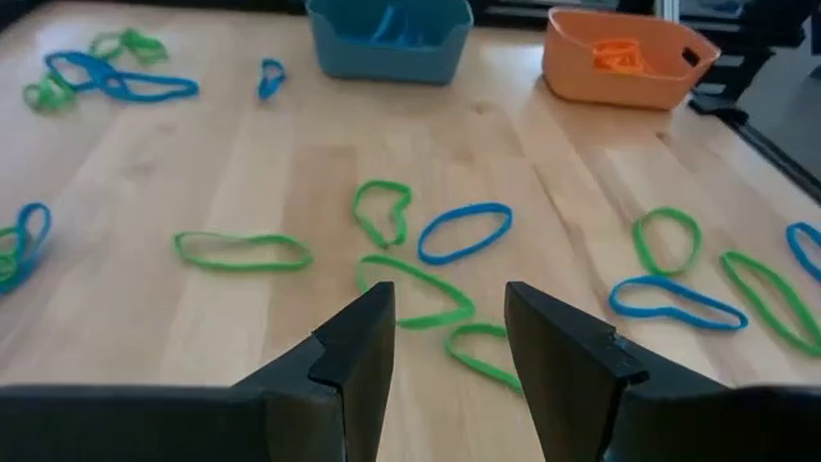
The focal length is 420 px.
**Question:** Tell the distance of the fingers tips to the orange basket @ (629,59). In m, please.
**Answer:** Roughly 0.416 meters.

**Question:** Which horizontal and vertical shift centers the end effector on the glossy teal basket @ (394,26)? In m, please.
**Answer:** 0.033 meters to the left and 0.115 meters up.

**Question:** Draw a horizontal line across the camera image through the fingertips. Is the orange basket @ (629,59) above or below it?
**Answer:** Above.

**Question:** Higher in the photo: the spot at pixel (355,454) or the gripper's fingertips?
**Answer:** The gripper's fingertips.

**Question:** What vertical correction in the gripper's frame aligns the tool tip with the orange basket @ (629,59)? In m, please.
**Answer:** 0.080 meters up.

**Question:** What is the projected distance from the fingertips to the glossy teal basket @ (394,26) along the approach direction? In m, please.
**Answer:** Roughly 0.404 meters.

